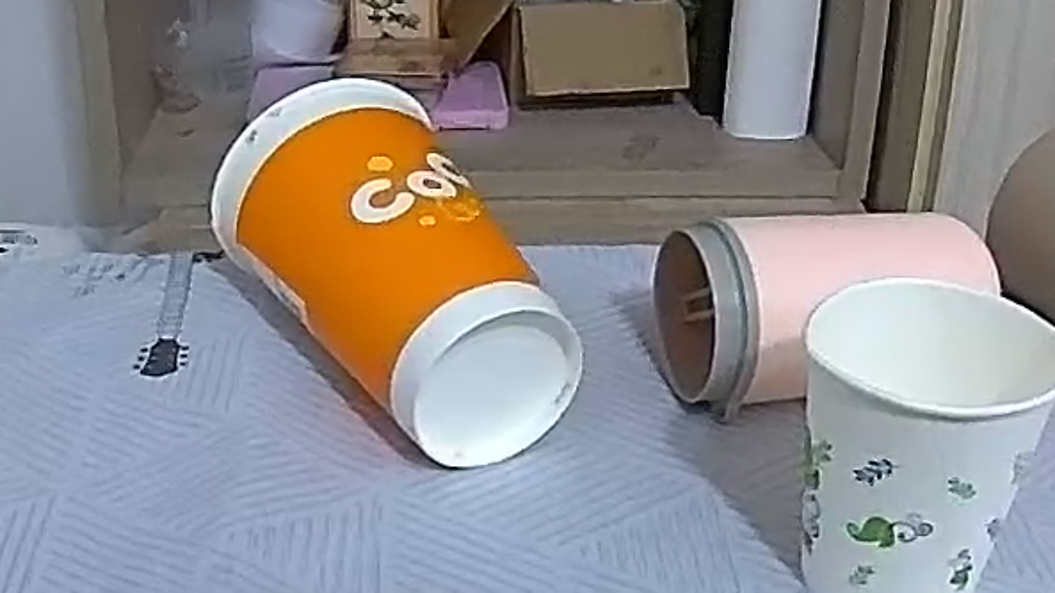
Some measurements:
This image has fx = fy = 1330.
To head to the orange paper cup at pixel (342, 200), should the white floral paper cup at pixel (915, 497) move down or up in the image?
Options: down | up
up
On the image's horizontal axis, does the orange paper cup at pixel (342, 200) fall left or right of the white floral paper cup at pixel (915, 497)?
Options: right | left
left
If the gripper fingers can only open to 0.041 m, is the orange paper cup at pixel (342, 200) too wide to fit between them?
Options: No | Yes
Yes
